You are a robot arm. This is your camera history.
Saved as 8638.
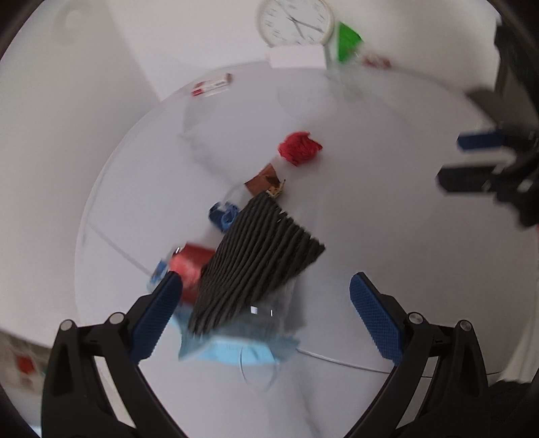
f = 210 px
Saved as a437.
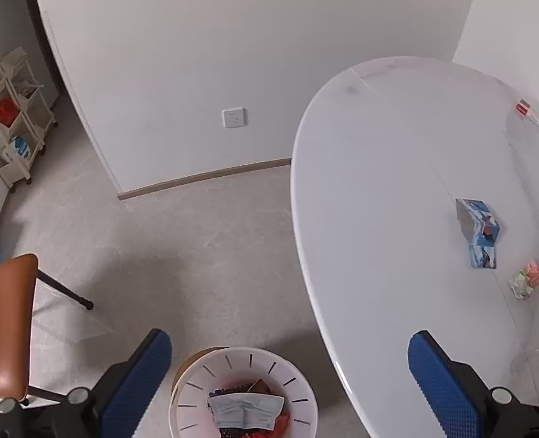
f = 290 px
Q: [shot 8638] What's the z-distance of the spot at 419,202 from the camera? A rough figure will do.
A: 239 mm.
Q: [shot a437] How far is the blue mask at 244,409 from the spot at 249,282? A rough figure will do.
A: 601 mm.
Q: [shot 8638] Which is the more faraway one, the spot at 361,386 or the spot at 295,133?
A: The spot at 295,133.
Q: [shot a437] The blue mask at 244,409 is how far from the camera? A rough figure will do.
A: 546 mm.
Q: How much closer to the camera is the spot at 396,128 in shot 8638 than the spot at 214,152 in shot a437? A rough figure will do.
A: 1022 mm.
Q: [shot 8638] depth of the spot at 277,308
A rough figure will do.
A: 179 mm.
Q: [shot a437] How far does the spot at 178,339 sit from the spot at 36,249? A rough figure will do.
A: 1024 mm.
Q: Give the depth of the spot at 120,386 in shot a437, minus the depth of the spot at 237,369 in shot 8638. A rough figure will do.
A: -120 mm.
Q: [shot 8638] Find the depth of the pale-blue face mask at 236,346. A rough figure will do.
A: 149 mm.
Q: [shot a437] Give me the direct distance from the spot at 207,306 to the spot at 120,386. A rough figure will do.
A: 1050 mm.
